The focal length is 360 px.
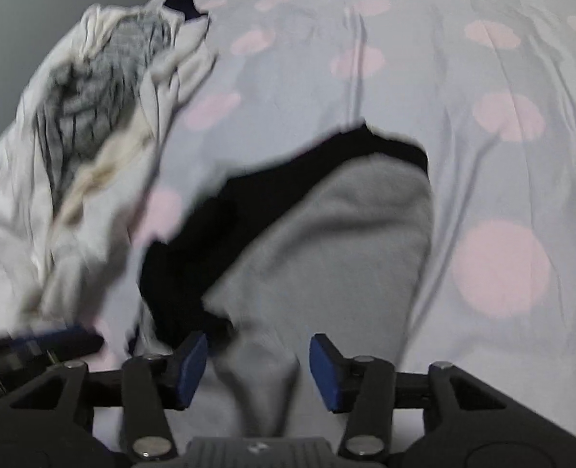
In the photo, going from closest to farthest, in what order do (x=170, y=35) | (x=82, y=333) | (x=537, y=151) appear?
(x=82, y=333), (x=537, y=151), (x=170, y=35)

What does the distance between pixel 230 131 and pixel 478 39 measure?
0.30 meters

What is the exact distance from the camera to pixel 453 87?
1.002ft

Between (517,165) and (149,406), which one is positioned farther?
(517,165)

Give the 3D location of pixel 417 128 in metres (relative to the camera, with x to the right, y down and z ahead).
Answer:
(0.113, -0.092, 0.294)

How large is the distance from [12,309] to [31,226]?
0.319 feet

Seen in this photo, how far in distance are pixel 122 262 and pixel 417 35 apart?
0.41 metres

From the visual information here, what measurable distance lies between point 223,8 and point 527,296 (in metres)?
0.66

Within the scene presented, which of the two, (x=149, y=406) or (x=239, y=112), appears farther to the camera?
(x=239, y=112)

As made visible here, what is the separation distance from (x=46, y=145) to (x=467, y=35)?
49.5 centimetres

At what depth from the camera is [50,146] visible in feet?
1.10

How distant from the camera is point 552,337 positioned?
179 millimetres

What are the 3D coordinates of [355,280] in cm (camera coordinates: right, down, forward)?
(4.5, 3.0, 23.6)

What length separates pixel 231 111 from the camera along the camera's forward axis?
391 mm

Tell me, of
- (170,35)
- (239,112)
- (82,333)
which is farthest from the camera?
(170,35)

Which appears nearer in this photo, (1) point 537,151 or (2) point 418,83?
(1) point 537,151

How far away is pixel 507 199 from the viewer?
23.5cm

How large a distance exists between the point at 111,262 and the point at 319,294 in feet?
0.71

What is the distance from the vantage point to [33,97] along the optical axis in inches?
13.23

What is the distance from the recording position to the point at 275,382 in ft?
0.68

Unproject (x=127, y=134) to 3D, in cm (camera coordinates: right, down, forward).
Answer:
(-18.3, -11.8, 38.6)

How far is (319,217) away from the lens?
248 mm

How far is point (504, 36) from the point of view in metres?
0.32
